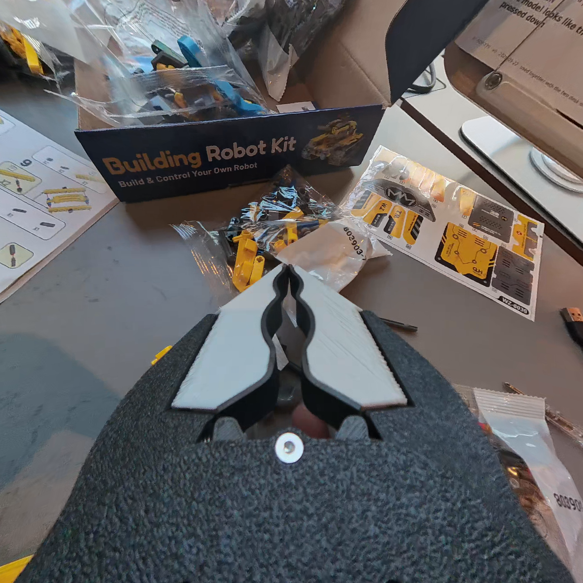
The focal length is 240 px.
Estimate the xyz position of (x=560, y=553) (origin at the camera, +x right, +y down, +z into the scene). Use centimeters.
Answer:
(12.4, 12.1, 11.3)

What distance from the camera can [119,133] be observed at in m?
0.155

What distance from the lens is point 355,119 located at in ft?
0.672

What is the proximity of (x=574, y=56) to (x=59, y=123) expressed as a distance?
0.440m

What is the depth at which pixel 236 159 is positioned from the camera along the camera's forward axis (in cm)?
19.9

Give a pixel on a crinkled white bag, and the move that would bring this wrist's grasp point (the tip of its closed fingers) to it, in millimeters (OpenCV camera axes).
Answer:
(328, 255), offset (25, -10, 12)

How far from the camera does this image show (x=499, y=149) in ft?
0.984

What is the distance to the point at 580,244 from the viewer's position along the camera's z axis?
0.825ft

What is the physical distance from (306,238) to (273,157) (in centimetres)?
9.6

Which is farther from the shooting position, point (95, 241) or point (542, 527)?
point (95, 241)

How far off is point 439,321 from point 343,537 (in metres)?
0.188

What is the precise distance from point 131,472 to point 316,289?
0.277 feet

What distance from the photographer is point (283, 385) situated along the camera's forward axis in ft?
0.518

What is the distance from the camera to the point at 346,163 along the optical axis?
0.803ft

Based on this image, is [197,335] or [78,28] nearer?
[197,335]

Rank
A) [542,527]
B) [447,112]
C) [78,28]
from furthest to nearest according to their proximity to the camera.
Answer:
[447,112], [78,28], [542,527]

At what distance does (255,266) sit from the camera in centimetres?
17.2

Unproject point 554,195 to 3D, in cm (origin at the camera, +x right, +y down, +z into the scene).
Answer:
(29.5, -10.8, 27.5)
